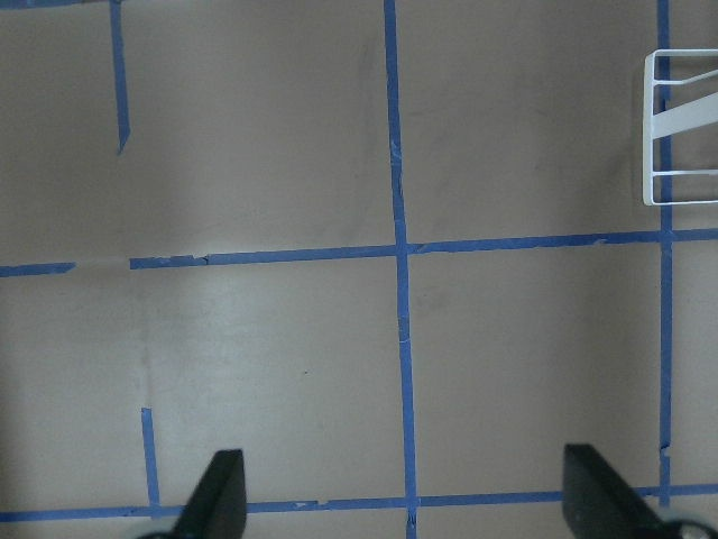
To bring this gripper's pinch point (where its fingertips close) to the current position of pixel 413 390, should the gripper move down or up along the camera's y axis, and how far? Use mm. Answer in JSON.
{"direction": "down", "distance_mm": 56}

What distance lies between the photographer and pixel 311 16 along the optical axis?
1.500 feet

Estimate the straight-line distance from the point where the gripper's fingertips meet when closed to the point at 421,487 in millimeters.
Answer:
369

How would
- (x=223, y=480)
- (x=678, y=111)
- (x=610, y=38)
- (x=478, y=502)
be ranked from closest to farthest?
(x=223, y=480), (x=678, y=111), (x=610, y=38), (x=478, y=502)

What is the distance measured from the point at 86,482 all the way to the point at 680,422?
1.862 ft

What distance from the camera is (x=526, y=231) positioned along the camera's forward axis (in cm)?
47.1

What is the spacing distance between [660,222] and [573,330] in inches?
4.87

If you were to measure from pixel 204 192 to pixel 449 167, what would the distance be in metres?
0.223

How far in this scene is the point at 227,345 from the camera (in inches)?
19.09

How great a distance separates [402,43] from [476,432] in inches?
14.25

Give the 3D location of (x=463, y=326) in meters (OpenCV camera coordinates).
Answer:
(0.091, 0.056, 0.479)

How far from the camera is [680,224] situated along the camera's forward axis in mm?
467

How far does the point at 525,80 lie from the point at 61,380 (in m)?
0.511

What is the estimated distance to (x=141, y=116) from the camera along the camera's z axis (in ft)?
1.534

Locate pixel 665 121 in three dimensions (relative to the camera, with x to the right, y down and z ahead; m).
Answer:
(0.247, -0.119, 0.426)

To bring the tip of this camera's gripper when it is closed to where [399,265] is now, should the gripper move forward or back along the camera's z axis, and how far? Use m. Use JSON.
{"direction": "forward", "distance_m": 0.316}

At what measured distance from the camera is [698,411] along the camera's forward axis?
1.581 feet

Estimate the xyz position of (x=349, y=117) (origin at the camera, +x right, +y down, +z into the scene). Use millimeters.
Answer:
(-14, -133, 464)

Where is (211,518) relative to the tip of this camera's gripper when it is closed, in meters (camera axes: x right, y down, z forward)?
(-0.045, -0.004, -0.045)

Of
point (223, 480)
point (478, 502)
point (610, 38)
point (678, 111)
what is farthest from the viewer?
point (478, 502)

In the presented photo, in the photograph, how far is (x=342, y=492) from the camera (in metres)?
0.495

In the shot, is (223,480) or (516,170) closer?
(223,480)

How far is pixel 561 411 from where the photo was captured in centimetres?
48.4

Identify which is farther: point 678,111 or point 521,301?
point 521,301

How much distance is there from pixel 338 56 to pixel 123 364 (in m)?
0.346

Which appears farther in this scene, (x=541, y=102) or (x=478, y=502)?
(x=478, y=502)

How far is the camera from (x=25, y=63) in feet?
1.526
